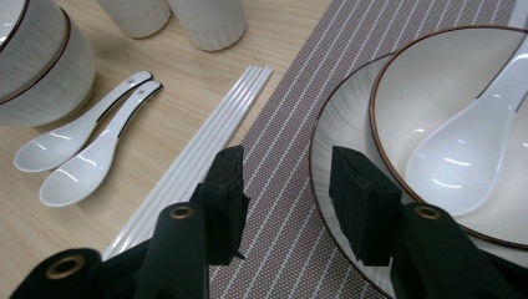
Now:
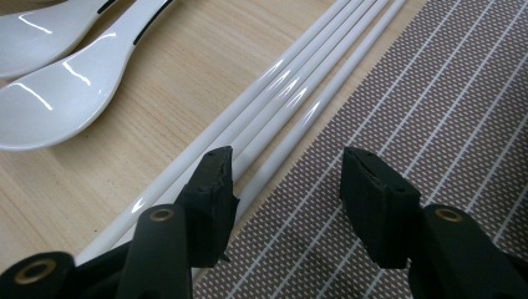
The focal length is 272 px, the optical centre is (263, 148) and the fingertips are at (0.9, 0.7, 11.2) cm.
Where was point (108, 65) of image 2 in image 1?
[105, 152]
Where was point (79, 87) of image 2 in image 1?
[89, 167]
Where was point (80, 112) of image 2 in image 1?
[92, 180]
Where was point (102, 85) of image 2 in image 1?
[102, 164]
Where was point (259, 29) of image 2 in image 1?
[188, 115]
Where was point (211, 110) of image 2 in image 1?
[164, 166]
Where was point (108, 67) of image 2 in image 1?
[105, 152]
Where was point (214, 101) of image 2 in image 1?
[166, 161]
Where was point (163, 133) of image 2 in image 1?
[139, 184]
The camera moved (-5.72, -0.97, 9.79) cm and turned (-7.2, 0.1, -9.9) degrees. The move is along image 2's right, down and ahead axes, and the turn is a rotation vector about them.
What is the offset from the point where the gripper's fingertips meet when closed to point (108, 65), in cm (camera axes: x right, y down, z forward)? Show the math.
In image 1: (105, 152)
Lens distortion: small
Corrected for the turn = (105, 152) rotated by (7.2, -0.1, 9.9) degrees = (107, 90)
Disparity in y = 90 − 65 = 25 px
Pixels from centre = 90 − 148 = -58 px
Depth = (focal length × move down − pixels from centre × move ahead) / disparity = (272 × (-0.97) − (-58) × 9.79) / 25 = (-263.84 − (-567.82)) / 25 = 303.98 / 25 = 12.2 cm
Right of the camera = (x − centre x) × depth / focal length = (108 − 263) × 12.2 / 272 = -7.0 cm
Down from the camera = (y − centre y) × depth / focal length = (65 − 148) × 12.2 / 272 = -3.7 cm
From the fingertips = (right, down, depth) − fingertips = (-7.0, -3.7, 12.2) − (0.9, 0.7, 11.2) = (-7.9, -4.4, 1.0) cm
Between the fingers? no
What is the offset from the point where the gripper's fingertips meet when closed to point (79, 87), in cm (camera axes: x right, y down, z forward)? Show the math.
In image 1: (89, 167)
Lens distortion: small, but the point shifts too little to triangulate reliably
Depth by eye ≈ 12.3 cm
Right of the camera ≈ -8.5 cm
Down from the camera ≈ -2.8 cm
From the fingertips = (right, down, depth) − fingertips = (-8.5, -2.8, 12.3) − (0.9, 0.7, 11.2) = (-9.4, -3.5, 1.1) cm
Between the fingers? no
